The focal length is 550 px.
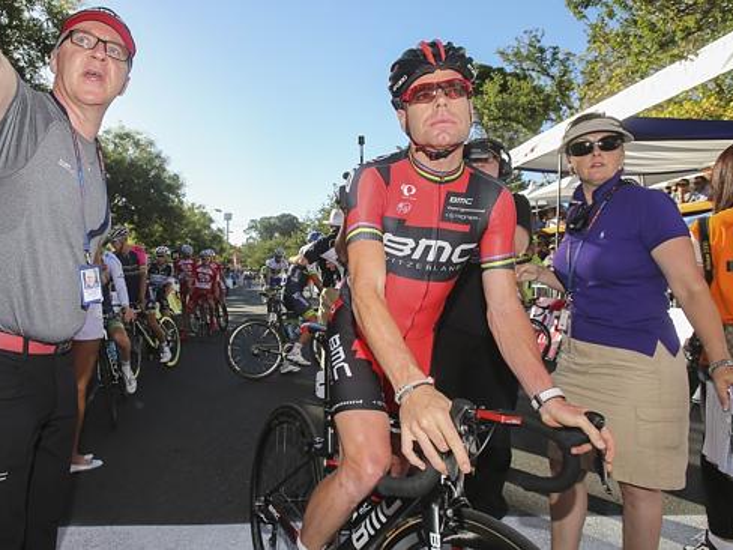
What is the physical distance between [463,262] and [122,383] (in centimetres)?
628

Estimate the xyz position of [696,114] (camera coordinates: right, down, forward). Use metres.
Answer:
(8.23, -4.01, 14.43)

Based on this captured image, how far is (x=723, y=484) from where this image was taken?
2.89 meters

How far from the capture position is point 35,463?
1982 millimetres

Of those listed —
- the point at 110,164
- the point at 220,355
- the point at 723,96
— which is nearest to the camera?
the point at 220,355

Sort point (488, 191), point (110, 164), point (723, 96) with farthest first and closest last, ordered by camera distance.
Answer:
point (110, 164) > point (723, 96) > point (488, 191)

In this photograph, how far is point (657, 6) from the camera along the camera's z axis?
17.6 m

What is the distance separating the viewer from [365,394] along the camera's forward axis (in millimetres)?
2060

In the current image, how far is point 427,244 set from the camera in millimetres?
2266

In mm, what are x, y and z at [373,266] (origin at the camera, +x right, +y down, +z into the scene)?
(22, -29, 1986)

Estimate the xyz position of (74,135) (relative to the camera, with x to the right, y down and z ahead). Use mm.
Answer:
(-1011, -480, 1856)

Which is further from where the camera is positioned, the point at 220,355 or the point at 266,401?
the point at 220,355

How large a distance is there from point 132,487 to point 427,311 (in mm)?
3140

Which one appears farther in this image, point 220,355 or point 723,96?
point 723,96

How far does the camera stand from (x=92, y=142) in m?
2.03

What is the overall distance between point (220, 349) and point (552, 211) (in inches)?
495

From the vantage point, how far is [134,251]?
9.84 meters

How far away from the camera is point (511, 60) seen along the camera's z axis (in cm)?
3743

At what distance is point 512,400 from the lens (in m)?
3.19

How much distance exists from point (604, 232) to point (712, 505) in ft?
5.05

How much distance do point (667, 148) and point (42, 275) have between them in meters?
8.19

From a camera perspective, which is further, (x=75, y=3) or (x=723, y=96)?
(x=75, y=3)

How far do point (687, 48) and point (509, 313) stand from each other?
17.2m
